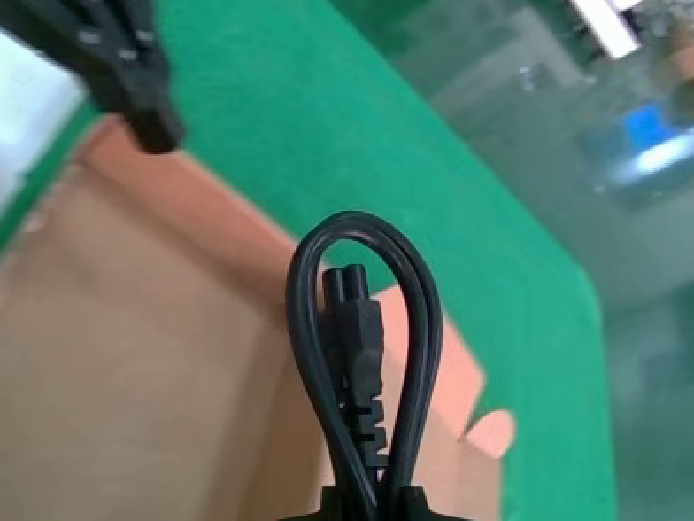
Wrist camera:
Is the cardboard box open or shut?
Open
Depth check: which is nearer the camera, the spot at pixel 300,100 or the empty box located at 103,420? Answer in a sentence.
Of the empty box located at 103,420 and the spot at pixel 300,100, the one nearer the lens is the empty box located at 103,420.
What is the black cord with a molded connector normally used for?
It is normally used to carry electrical power to a device.
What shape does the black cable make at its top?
It bends into a rounded, upside-down U-shaped loop.
